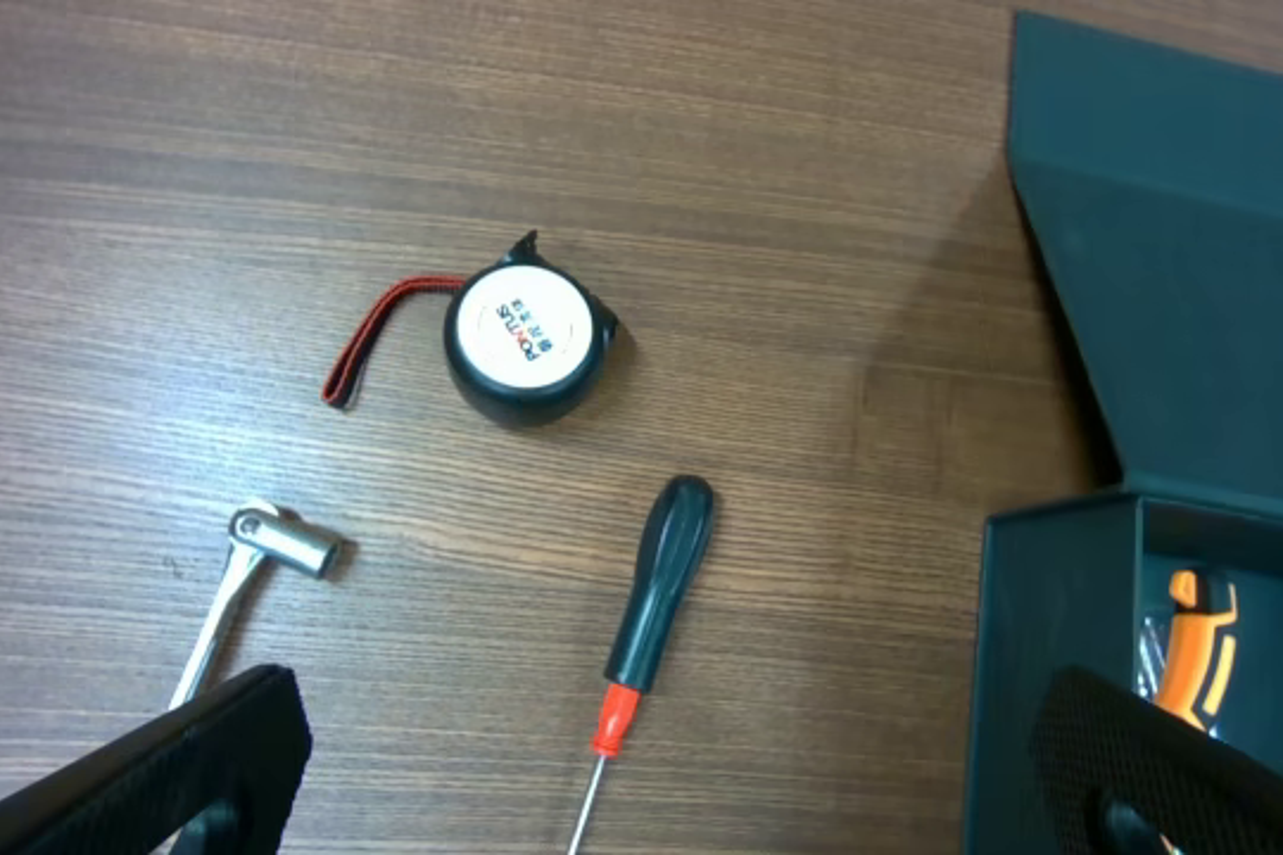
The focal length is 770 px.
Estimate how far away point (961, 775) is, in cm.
28.3
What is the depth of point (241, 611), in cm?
26.1
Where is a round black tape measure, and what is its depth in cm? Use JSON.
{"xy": [528, 328], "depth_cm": 25.6}
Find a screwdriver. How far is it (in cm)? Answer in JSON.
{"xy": [678, 530], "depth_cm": 26.8}
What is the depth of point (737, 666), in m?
0.280
